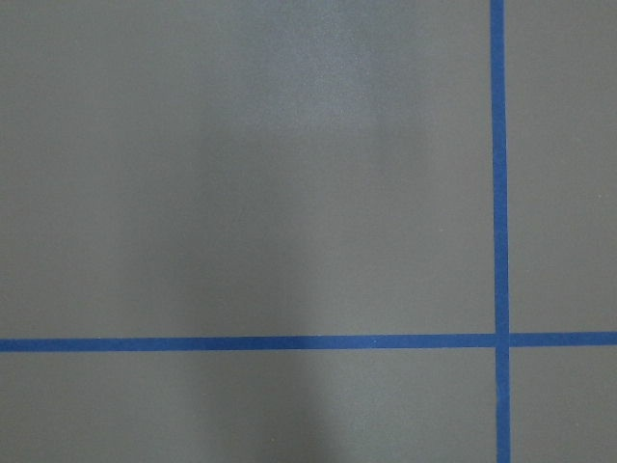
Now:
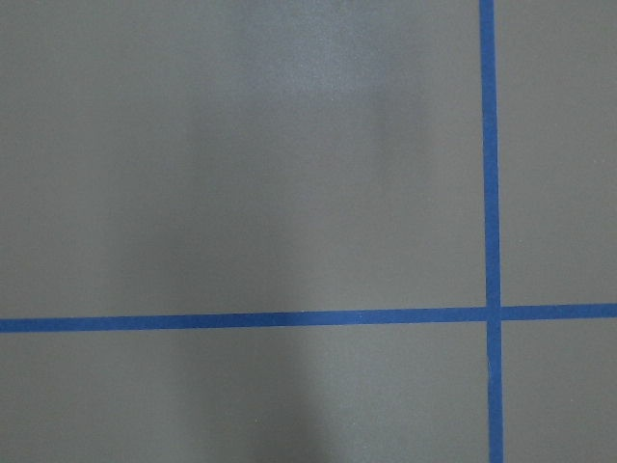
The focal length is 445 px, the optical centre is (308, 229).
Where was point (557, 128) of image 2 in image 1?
[564, 164]
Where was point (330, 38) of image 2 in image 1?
[348, 77]
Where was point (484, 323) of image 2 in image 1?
[493, 349]
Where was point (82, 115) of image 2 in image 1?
[114, 146]
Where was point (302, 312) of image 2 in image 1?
[318, 335]
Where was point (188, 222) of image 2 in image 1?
[212, 248]
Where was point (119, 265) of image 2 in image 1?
[145, 288]
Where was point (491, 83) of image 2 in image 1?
[500, 121]
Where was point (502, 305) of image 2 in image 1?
[511, 332]
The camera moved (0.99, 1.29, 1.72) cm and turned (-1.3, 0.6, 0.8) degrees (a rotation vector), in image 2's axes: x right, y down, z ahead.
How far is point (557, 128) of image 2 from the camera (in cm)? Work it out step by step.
In image 1: (564, 164)
Lens distortion: small
With the camera's turn undone = (564, 164) rotated by (1.3, -0.6, -0.8) degrees = (558, 151)
Parallax in y = 151 - 128 = 23 px
Pixels from centre = 151 - 229 = -78 px
Depth = (focal length * move down - pixels from centre * move ahead) / parallax = (445 * 1.29 - (-78) * 1.72) / 23 = (574.05 - (-134.16)) / 23 = 708.21 / 23 = 30.8 cm
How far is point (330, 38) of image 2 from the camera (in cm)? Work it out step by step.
In image 1: (348, 77)
Lens distortion: small
With the camera's turn undone = (348, 77) rotated by (1.3, -0.6, -0.8) degrees = (341, 65)
Parallax in y = 65 - 38 = 27 px
Pixels from centre = 65 - 229 = -164 px
Depth = (focal length * move down - pixels from centre * move ahead) / parallax = (445 * 1.29 - (-164) * 1.72) / 27 = (574.05 - (-282.08)) / 27 = 856.13 / 27 = 31.7 cm
